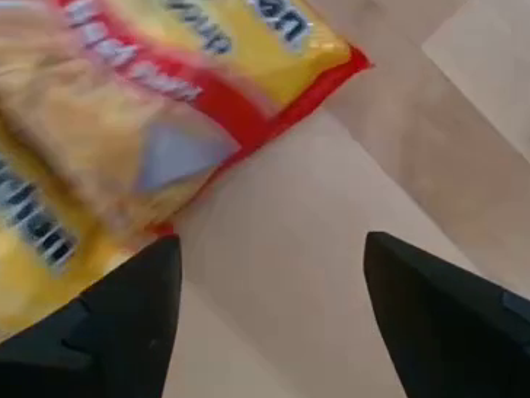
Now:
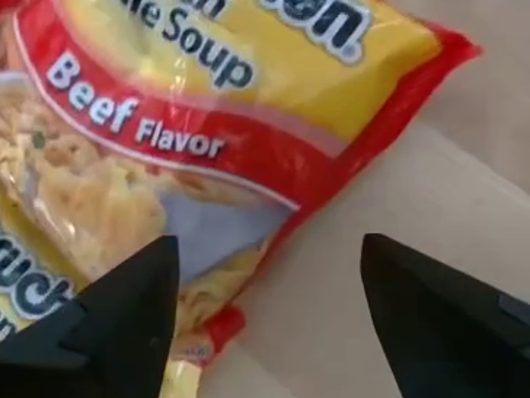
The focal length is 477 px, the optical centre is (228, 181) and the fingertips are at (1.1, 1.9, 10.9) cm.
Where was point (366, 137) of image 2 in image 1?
[292, 108]
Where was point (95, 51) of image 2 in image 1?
[111, 1]
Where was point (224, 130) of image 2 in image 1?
[202, 83]
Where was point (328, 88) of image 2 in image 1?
[277, 68]
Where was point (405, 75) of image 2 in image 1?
[324, 71]
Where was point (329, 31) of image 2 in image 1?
[285, 30]
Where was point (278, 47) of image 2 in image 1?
[251, 32]
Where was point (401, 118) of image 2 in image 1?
[315, 100]
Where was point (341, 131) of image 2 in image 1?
[278, 101]
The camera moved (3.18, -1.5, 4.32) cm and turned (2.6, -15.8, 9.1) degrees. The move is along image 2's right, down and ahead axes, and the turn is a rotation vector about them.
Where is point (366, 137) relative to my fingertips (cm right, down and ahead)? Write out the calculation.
Same point in image 1: (292, 108)
Lens distortion: small
Without the rotation = (292, 108) rotated by (-2.6, 15.8, -9.1) degrees = (421, 105)
Disparity in x = 421 - 366 = 55 px
Pixels from centre = 421 - 228 = 193 px
Depth = (focal length · move right - pixels from centre · move ahead) / disparity = (477 · 3.18 - 193 · 4.32) / 55 = (1516.86 - 833.76) / 55 = 683.1 / 55 = 12.4 cm
Right of the camera = (x - centre x) · depth / focal length = (366 - 228) · 12.4 / 477 = 3.6 cm
Down from the camera = (y - centre y) · depth / focal length = (137 - 181) · 12.4 / 477 = -1.1 cm
Offset = (right, down, depth) - fingertips = (3.6, -1.1, 12.4) - (1.1, 1.9, 10.9) = (2.5, -3.0, 1.5) cm
Between the fingers? no
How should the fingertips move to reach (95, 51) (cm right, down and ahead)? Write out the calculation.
Same point in image 1: (111, 1)
Lens distortion: small
Without the rotation = (111, 1) rotated by (-2.6, 15.8, -9.1) degrees = (221, 41)
Disparity in x = 221 - 95 = 126 px
Pixels from centre = 221 - 228 = -7 px
Depth = (focal length · move right - pixels from centre · move ahead) / disparity = (477 · 3.18 - (-7) · 4.32) / 126 = (1516.86 - (-30.24)) / 126 = 1547.1 / 126 = 12.3 cm
Right of the camera = (x - centre x) · depth / focal length = (95 - 228) · 12.3 / 477 = -3.4 cm
Down from the camera = (y - centre y) · depth / focal length = (51 - 181) · 12.3 / 477 = -3.4 cm
Offset = (right, down, depth) - fingertips = (-3.4, -3.4, 12.3) - (1.1, 1.9, 10.9) = (-4.5, -5.3, 1.4) cm
Between the fingers? no
